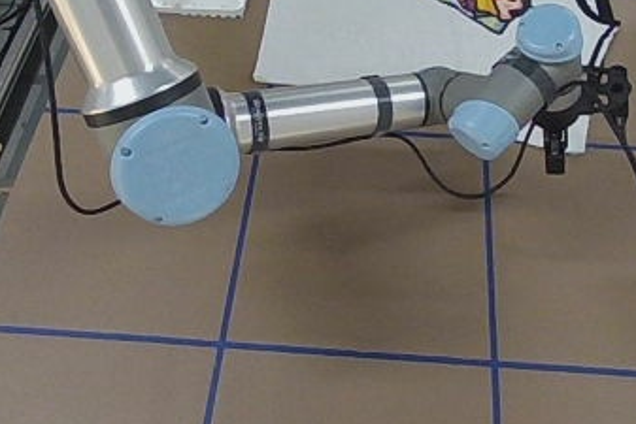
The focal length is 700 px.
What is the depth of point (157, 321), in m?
1.045
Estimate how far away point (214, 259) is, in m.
1.102
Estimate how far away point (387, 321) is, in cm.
104.4
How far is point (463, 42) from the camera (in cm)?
136.6
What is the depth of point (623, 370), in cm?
100.4
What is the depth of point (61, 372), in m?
1.002
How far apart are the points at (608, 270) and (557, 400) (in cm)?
22.9
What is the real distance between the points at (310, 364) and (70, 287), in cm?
39.2
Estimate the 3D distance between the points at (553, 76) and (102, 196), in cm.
76.2
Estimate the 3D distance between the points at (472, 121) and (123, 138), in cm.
39.2
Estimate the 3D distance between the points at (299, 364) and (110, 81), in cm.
54.8
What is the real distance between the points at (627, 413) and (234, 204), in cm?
66.8
